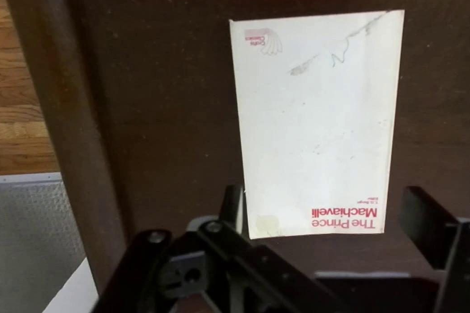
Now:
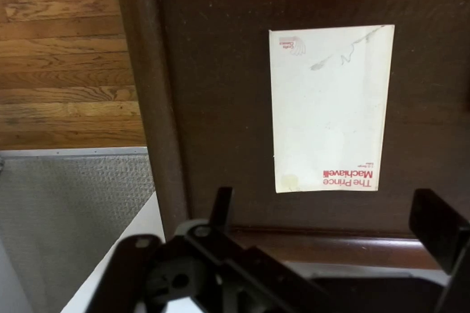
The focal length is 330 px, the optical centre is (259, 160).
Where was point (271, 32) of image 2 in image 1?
[233, 22]
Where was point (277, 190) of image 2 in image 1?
[251, 235]
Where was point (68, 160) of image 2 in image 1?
[17, 188]
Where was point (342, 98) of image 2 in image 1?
[335, 112]
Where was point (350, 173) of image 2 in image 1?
[347, 211]
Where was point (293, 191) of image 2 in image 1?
[272, 237]
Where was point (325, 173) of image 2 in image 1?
[314, 212]
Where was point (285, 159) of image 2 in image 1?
[260, 196]
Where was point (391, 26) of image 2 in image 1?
[400, 12]
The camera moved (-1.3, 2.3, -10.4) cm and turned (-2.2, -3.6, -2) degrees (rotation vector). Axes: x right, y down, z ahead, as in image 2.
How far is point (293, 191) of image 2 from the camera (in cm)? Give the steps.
Match in image 1: (272, 237)
Lens distortion: small
Corrected for the turn = (272, 237) rotated by (2.2, 3.6, 2) degrees = (290, 225)
Shift in y = 225 - 191 = 34 px
Pixels from centre = 225 - 160 = 65 px
Depth = (focal length × move down - pixels from centre × move ahead) / shift = (330 × 2.3 - 65 × (-10.4)) / 34 = (759 - (-676)) / 34 = 1435 / 34 = 42.2 cm
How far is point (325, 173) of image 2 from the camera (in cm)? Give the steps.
Match in image 1: (314, 212)
Lens distortion: small
Corrected for the turn = (314, 212) rotated by (2.2, 3.6, 2) degrees = (334, 202)
Shift in y = 202 - 173 = 29 px
Pixels from centre = 202 - 160 = 42 px
Depth = (focal length × move down - pixels from centre × move ahead) / shift = (330 × 2.3 - 42 × (-10.4)) / 29 = (759 - (-436.8)) / 29 = 1195.8 / 29 = 41.2 cm
